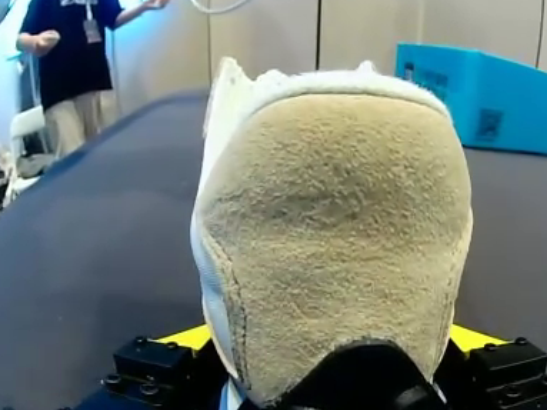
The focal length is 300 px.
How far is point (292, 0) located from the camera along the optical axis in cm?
142.3

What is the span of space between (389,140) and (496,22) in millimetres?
2048

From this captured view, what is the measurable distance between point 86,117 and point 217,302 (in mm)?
1363

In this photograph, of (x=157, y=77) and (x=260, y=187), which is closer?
(x=260, y=187)

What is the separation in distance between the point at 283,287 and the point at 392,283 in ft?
0.085

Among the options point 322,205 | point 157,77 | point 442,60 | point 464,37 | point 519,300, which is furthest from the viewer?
point 157,77

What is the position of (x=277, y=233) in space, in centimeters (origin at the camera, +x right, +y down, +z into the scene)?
(0.1, 0.6, 6.9)

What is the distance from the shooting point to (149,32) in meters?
1.697

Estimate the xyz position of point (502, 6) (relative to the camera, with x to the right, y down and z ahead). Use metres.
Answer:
(1.300, -1.264, 1.131)

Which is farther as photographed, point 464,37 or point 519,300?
point 464,37

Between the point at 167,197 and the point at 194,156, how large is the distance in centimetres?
10.0

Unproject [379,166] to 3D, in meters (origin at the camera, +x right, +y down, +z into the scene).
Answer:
(0.023, -0.009, 0.062)

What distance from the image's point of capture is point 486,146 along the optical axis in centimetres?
35.0

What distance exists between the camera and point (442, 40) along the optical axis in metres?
1.416

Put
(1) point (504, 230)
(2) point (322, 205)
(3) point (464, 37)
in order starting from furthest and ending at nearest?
1. (3) point (464, 37)
2. (1) point (504, 230)
3. (2) point (322, 205)

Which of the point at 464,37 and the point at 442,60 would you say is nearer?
the point at 442,60

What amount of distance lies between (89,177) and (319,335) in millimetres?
375

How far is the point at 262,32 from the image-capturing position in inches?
62.99

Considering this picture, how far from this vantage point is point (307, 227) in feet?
0.220

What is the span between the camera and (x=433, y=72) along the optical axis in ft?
1.398

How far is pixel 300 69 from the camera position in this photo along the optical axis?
161.2 centimetres

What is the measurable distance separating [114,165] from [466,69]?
0.495 meters

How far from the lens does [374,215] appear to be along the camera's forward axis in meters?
0.065
